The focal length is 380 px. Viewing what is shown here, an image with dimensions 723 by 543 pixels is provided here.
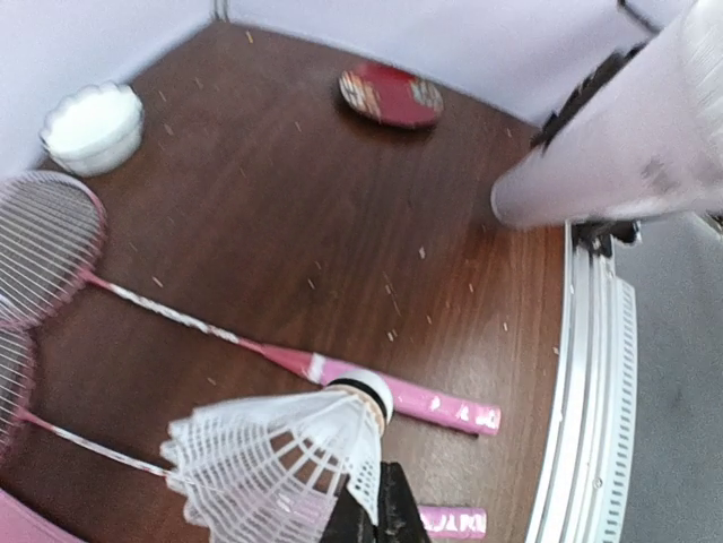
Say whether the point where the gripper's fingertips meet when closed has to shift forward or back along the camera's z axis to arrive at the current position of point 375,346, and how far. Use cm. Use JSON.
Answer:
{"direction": "forward", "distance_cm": 25.2}

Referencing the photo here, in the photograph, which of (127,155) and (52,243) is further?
(127,155)

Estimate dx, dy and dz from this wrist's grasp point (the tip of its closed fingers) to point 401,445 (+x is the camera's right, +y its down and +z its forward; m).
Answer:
(0.025, 0.085, 0.213)

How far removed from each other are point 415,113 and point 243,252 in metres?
0.325

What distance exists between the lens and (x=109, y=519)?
221 millimetres

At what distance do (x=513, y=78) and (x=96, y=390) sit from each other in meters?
0.748

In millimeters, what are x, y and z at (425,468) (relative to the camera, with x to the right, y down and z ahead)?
(47, 160, 301)

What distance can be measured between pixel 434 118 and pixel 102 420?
0.544m

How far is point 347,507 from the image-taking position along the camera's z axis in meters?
0.070

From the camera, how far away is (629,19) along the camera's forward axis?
413 mm

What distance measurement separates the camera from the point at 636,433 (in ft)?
1.149

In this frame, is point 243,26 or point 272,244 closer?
point 272,244

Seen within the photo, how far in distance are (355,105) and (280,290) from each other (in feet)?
0.959

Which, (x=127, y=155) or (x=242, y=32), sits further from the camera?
(x=242, y=32)

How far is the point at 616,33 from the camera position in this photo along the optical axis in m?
0.441

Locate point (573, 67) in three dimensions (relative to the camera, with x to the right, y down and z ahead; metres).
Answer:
(0.350, -0.374, 0.522)

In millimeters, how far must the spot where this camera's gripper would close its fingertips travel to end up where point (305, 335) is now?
251

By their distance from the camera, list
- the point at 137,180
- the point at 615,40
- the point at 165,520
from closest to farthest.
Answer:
the point at 165,520, the point at 137,180, the point at 615,40

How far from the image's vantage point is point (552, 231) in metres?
0.469

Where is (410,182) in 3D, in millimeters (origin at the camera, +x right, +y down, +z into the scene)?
(48, -123, 452)

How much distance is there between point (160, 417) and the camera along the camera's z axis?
274 mm

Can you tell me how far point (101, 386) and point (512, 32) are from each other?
2.439 feet

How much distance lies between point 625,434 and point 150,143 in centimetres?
67.5

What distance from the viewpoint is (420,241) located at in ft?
1.354

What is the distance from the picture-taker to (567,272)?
17.35 inches

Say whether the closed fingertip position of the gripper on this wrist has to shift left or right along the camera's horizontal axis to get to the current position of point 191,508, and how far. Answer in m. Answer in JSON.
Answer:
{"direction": "left", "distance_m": 0.145}

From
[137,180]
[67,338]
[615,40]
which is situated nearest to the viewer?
[67,338]
